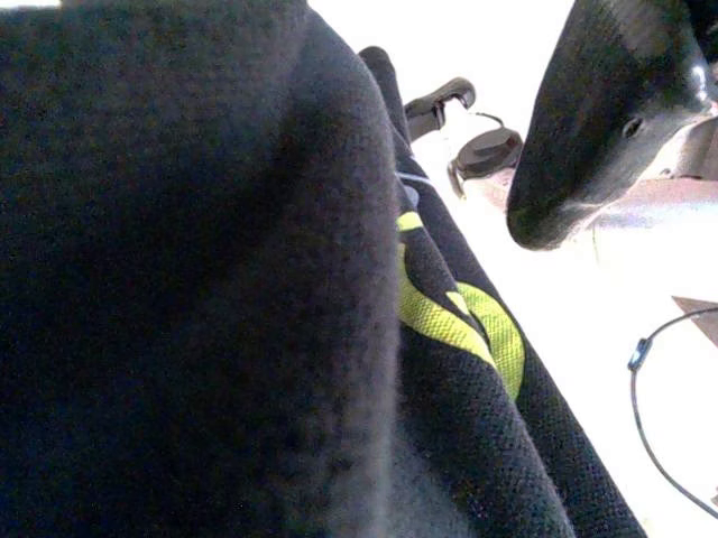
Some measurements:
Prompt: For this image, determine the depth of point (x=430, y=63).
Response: 75 cm.

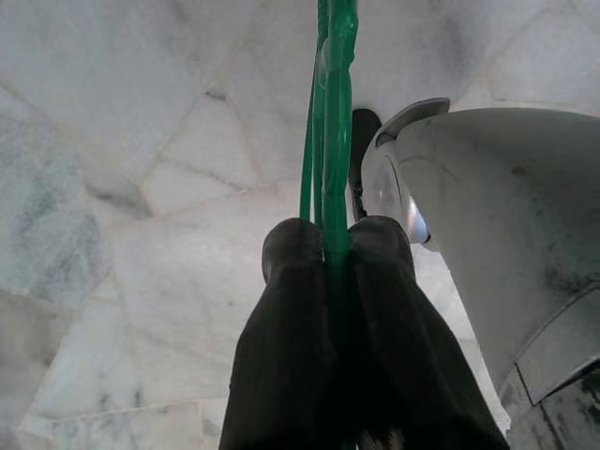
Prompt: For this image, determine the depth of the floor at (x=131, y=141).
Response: 60 cm.

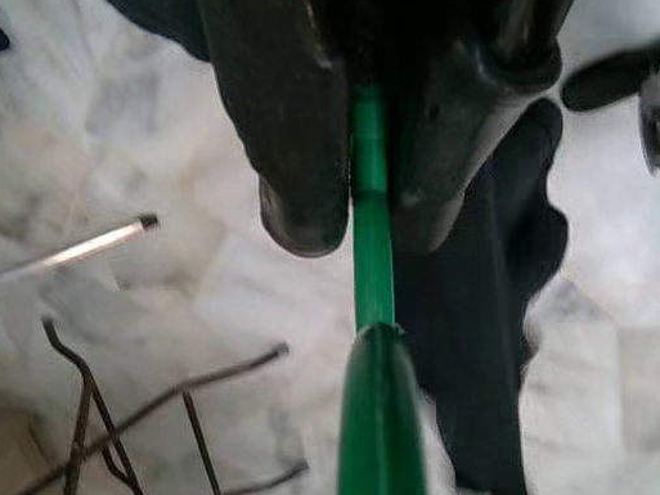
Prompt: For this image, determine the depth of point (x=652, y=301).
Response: 87 cm.

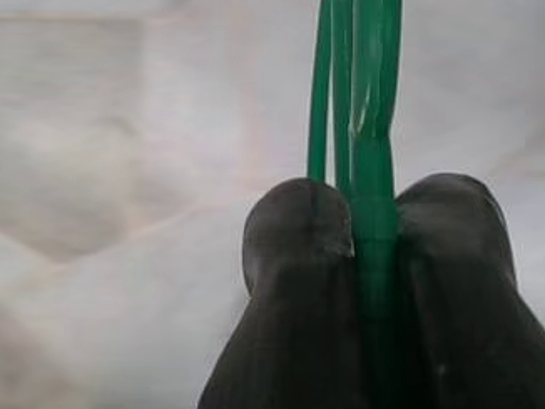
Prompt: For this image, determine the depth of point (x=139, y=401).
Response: 77 cm.

